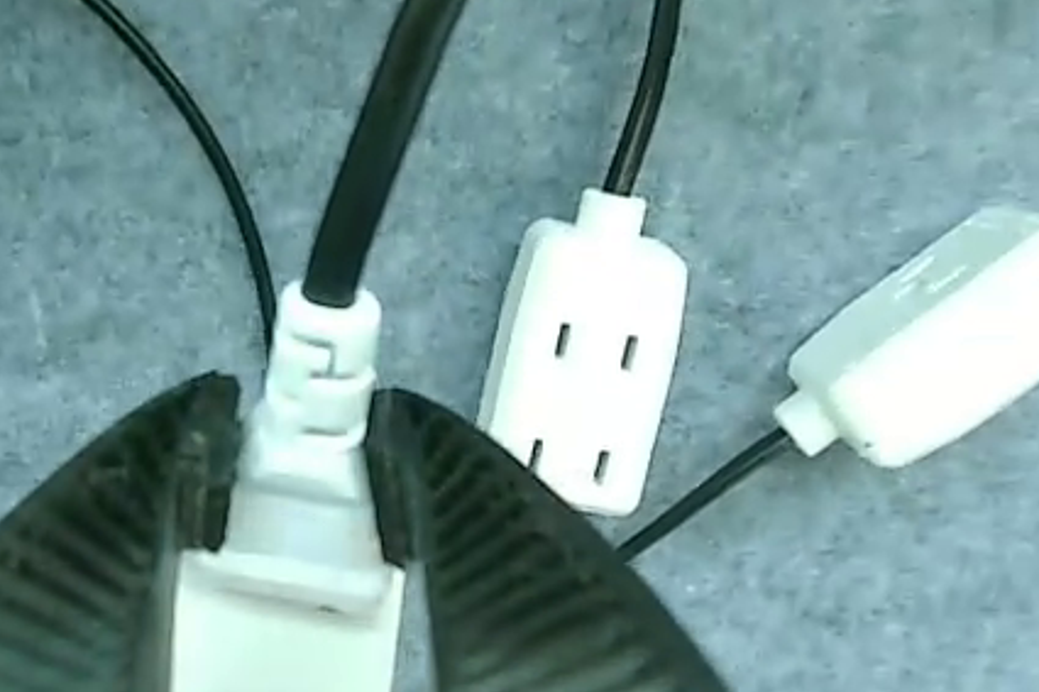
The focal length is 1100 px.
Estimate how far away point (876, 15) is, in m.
0.205
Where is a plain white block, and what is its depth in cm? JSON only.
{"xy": [959, 336], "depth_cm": 18.4}
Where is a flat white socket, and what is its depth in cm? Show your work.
Pixel: (590, 355)
Edge pixels: (499, 329), (673, 369)
Size in pixels = √((673 - 499)² + (369 - 329)²) = 179 px
True size ≈ 3.2 cm
Depth = focal length · true size / size in pixels = 1100 · 3.2 / 179 = 19.7 cm
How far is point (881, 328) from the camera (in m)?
0.188
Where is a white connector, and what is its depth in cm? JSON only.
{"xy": [309, 517], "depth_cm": 12.0}
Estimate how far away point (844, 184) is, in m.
0.209
